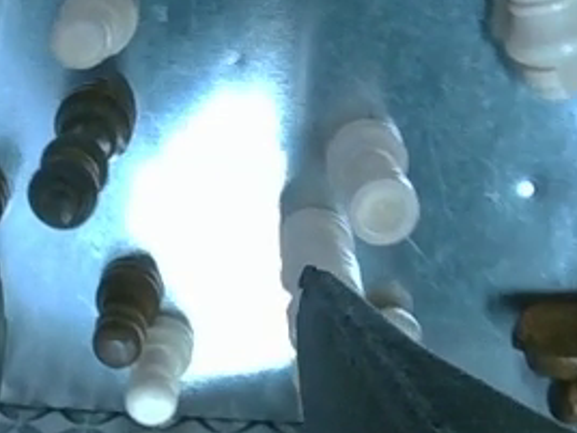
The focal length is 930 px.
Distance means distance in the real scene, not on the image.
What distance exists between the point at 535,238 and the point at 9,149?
123 millimetres

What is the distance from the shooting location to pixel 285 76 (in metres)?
0.206

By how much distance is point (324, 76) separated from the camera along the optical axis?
206mm

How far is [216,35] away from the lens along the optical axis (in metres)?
0.202

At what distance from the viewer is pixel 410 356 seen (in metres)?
0.109

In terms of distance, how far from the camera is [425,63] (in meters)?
0.205

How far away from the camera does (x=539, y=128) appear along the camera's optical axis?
0.694ft

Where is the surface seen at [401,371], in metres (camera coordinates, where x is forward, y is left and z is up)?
(0.103, -0.012, -0.016)

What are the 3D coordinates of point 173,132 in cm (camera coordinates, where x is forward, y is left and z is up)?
(21.2, 2.7, 1.9)

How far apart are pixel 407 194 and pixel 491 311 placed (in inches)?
2.34

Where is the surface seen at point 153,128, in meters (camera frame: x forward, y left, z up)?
(0.211, 0.031, 0.020)

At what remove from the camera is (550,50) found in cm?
18.7

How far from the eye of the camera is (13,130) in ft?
0.691

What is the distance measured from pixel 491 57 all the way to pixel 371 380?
0.120 meters

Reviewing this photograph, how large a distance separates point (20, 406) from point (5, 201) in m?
0.058

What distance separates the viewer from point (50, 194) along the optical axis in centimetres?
16.5

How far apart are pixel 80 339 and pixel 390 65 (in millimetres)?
101

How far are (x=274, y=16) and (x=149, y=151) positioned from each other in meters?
0.043
